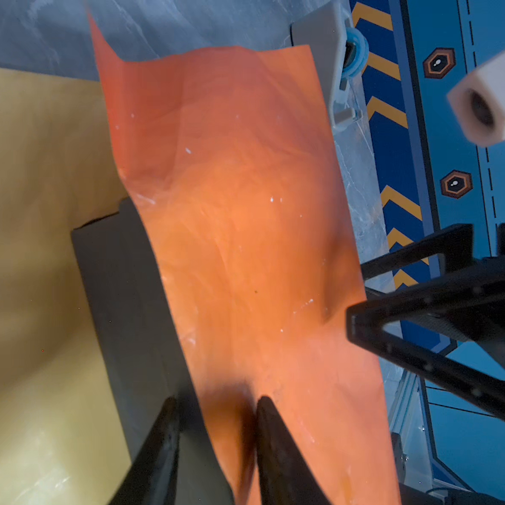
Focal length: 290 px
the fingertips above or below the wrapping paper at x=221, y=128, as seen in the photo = below
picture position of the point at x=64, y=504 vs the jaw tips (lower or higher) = lower
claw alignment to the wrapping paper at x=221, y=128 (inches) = 0.0 right / 3.1 up
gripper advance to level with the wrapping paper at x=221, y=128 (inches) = 1.5
